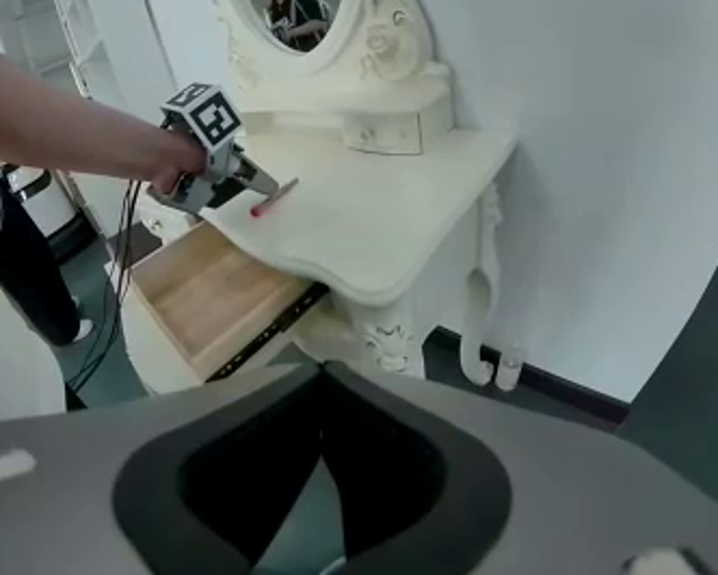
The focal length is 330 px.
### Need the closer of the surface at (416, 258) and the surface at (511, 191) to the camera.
The surface at (416, 258)

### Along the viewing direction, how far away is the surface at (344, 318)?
19.6 inches

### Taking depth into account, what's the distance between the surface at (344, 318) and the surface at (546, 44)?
21.7 inches

